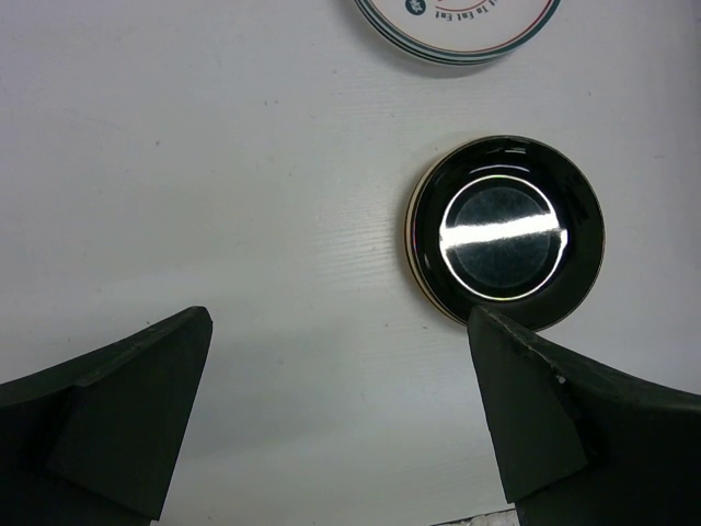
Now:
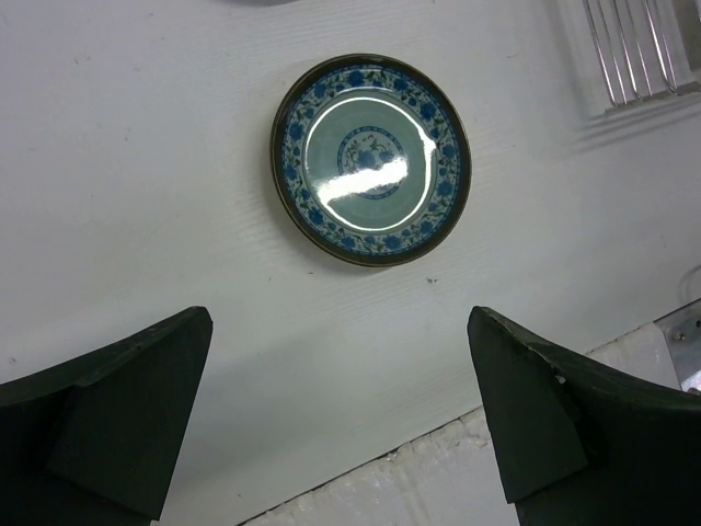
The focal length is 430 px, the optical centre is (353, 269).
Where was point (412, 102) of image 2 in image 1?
[551, 185]
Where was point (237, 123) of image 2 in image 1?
[387, 176]
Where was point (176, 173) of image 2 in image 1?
[327, 211]
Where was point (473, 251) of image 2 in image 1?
[582, 336]
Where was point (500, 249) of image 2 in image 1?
[609, 340]
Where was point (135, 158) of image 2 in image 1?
[295, 191]
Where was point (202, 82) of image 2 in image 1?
[365, 136]
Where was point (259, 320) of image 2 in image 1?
[368, 357]
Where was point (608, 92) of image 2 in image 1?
out of view
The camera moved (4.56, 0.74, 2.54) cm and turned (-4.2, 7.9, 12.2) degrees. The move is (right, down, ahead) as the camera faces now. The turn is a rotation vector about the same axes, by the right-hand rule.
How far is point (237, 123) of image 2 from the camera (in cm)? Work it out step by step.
Same point in image 1: (387, 176)
Lens distortion: small
With the camera's turn undone = (387, 176) rotated by (4.2, -7.9, -12.2) degrees = (304, 144)
Parallax in x = 304 − 237 = 67 px
Pixels from centre = 304 − 353 = -49 px
Depth = (focal length × move right − pixels from centre × move ahead) / parallax = (430 × 4.56 − (-49) × 2.54) / 67 = (1960.8 − (-124.46)) / 67 = 2085.26 / 67 = 31.1 cm
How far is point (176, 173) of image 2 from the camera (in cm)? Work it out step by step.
Same point in image 1: (327, 211)
Lens distortion: small
With the camera's turn undone = (327, 211) rotated by (4.2, -7.9, -12.2) degrees = (251, 191)
Parallax in x = 251 − 176 = 75 px
Pixels from centre = 251 − 353 = -102 px
Depth = (focal length × move right − pixels from centre × move ahead) / parallax = (430 × 4.56 − (-102) × 2.54) / 75 = (1960.8 − (-259.08)) / 75 = 2219.88 / 75 = 29.6 cm
